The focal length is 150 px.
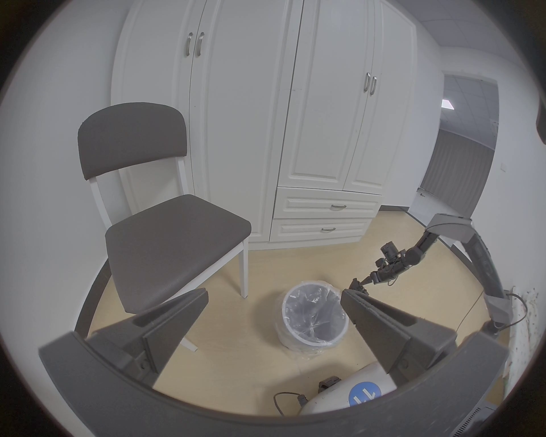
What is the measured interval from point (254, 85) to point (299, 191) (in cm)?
52.6

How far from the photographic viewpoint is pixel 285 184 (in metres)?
0.723

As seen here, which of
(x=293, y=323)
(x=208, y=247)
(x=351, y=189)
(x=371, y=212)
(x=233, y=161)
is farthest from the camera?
(x=371, y=212)

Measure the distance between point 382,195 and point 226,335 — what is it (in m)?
1.236

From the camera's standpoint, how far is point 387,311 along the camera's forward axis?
0.162 feet

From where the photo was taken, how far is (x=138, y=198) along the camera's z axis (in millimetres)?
584

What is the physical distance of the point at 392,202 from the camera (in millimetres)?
1749

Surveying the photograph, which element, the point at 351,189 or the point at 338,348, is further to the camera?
the point at 351,189

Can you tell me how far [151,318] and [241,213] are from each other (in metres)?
0.735

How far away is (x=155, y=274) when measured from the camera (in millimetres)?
247

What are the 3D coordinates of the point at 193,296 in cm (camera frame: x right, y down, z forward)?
(-4.8, 4.7, 7.8)

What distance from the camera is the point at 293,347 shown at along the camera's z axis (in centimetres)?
36.8

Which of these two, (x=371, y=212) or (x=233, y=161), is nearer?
(x=233, y=161)

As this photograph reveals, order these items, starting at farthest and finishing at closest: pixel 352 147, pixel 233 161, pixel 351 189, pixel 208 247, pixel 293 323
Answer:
pixel 351 189 > pixel 352 147 > pixel 233 161 > pixel 293 323 > pixel 208 247

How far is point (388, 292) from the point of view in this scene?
0.726 metres

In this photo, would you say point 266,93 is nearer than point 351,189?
Yes

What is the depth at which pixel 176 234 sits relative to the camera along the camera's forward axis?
0.358 m

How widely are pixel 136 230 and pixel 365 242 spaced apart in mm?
1471

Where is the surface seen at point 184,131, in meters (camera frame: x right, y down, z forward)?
(-0.337, -0.339, 0.465)

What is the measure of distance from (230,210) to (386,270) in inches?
29.48

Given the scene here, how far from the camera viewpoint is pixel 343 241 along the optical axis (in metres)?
1.085

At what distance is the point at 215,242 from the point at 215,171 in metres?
0.394

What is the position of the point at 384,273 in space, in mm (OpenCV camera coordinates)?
(424, 205, 455)
